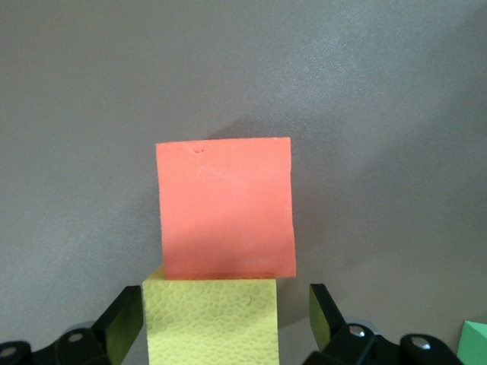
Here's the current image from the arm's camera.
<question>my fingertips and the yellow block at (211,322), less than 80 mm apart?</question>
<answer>Yes.</answer>
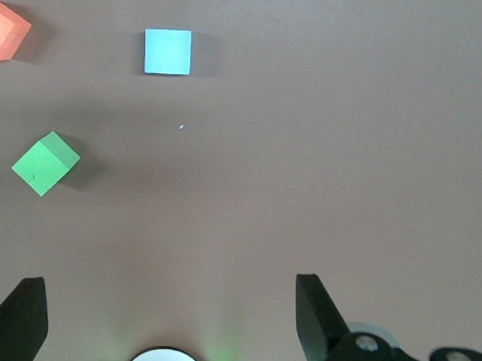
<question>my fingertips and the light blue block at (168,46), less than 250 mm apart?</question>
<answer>No.</answer>
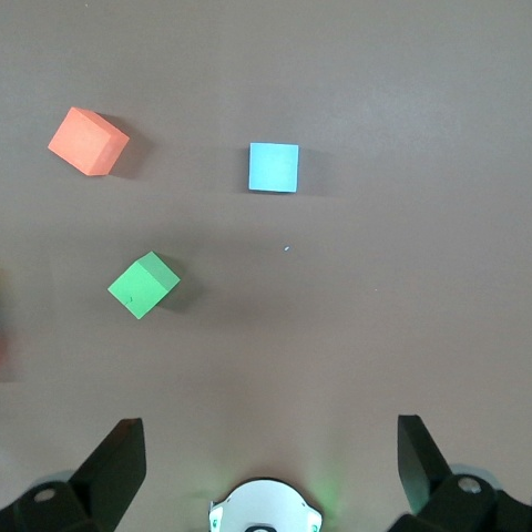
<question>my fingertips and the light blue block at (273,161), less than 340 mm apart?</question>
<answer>No.</answer>
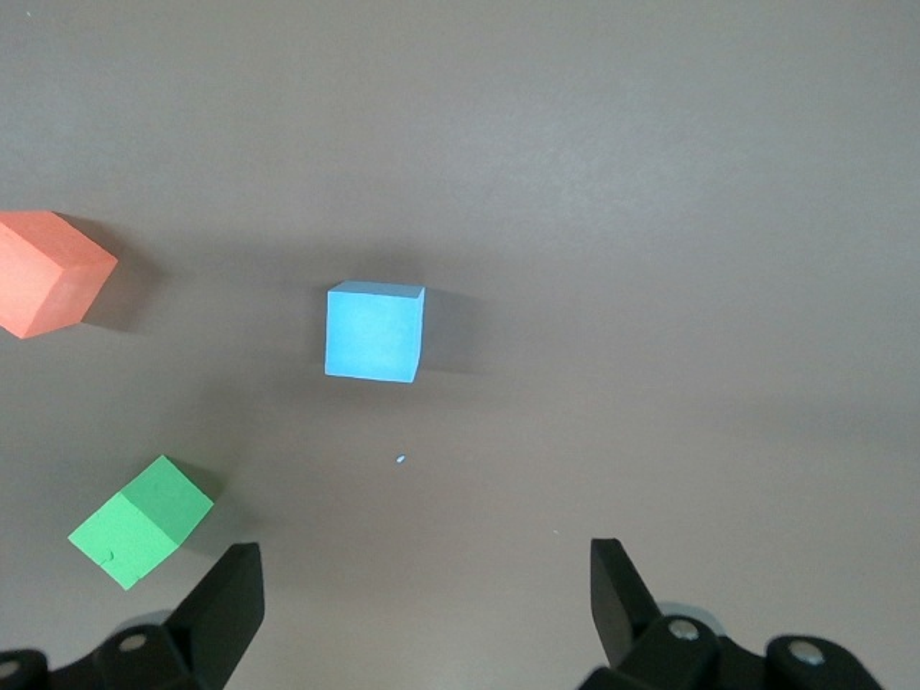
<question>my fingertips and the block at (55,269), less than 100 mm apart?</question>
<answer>No.</answer>
